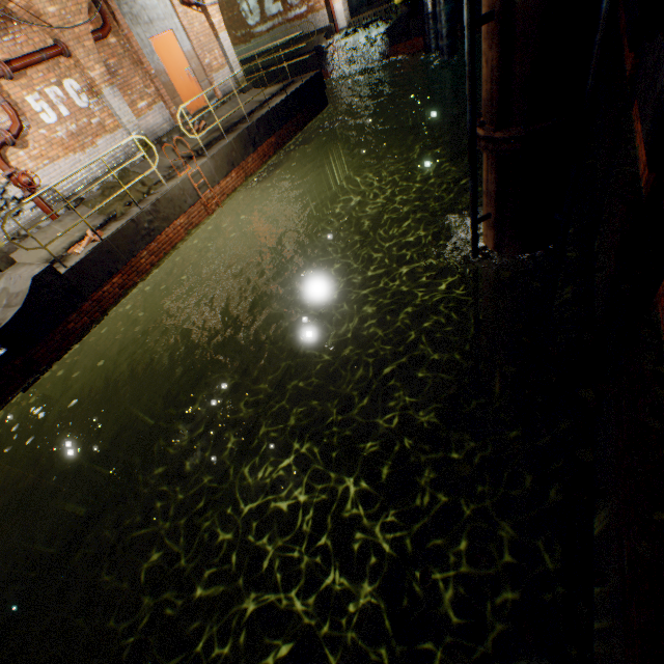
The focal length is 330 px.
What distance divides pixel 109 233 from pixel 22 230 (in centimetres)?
227

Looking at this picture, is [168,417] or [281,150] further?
[281,150]

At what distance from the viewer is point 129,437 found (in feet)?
29.1

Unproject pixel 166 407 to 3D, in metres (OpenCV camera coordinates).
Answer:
(-4.74, 2.15, 9.51)

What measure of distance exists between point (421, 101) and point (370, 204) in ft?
22.5

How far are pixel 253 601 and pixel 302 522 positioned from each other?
5.40 ft

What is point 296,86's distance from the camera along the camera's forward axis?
12.8m

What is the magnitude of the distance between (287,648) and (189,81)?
15.6 m

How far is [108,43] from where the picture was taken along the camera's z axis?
360 inches

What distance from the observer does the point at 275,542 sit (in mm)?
7250

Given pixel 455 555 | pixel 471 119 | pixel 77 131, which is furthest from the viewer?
pixel 77 131

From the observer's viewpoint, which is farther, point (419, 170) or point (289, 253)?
point (419, 170)

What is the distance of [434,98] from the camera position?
15.9m

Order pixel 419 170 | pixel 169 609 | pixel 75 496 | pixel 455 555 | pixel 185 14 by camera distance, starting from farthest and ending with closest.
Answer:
1. pixel 419 170
2. pixel 185 14
3. pixel 75 496
4. pixel 169 609
5. pixel 455 555

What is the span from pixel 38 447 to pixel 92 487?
175 centimetres

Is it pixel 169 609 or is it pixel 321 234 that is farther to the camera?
pixel 321 234

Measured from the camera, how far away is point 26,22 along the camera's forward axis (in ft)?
24.0

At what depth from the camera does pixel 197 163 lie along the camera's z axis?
964cm

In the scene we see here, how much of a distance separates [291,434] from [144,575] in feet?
14.2

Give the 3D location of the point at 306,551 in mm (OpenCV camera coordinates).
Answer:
(-531, 4583, 6934)

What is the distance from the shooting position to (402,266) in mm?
12133

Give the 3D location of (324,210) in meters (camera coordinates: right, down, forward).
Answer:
(-0.35, -5.42, 14.77)

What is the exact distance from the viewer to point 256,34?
65.4ft
